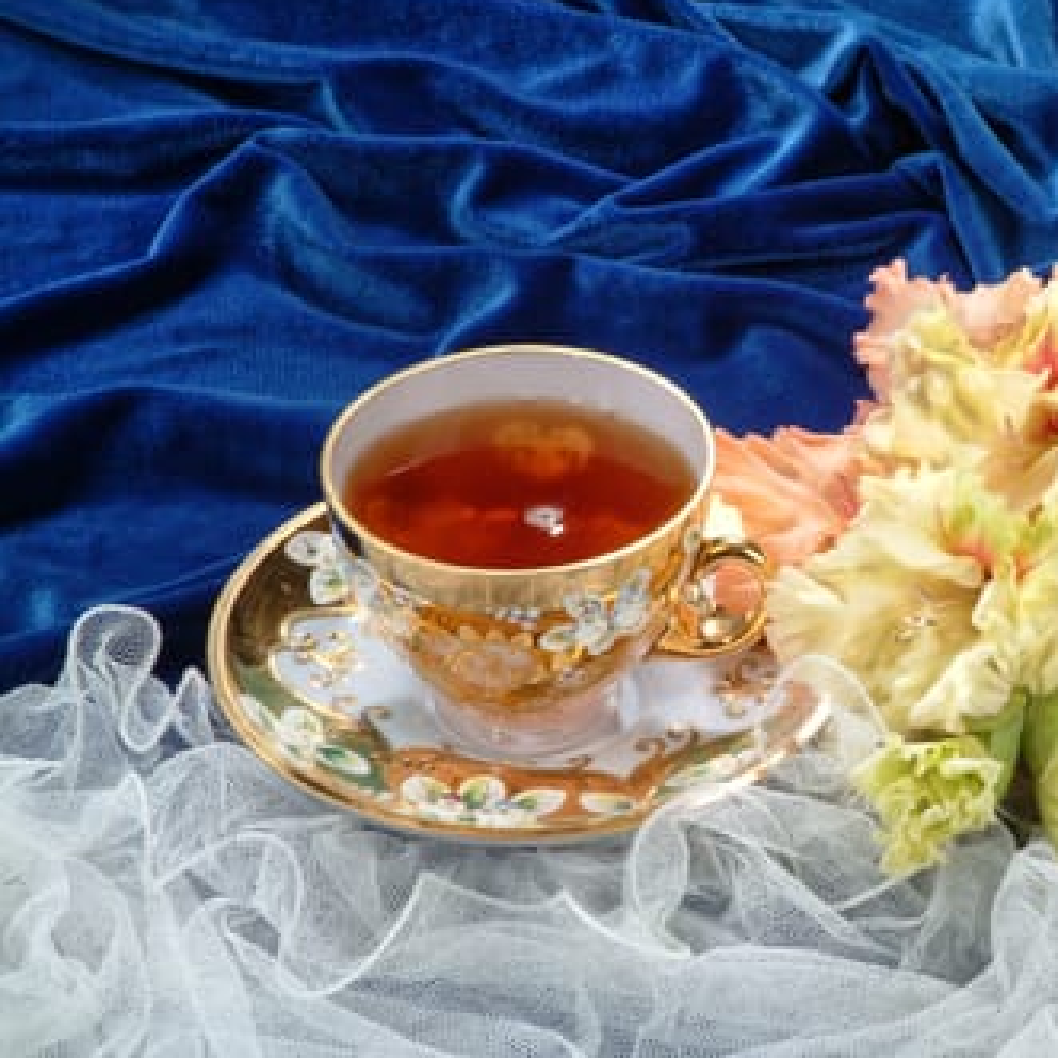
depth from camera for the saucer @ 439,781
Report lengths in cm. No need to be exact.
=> 76 cm.
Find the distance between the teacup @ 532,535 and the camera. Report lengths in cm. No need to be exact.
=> 77 cm.
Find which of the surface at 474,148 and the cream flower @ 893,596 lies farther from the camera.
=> The surface at 474,148.
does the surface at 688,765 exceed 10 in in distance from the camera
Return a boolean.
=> True
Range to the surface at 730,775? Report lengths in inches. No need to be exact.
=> 30 in.
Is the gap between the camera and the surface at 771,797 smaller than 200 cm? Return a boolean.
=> True
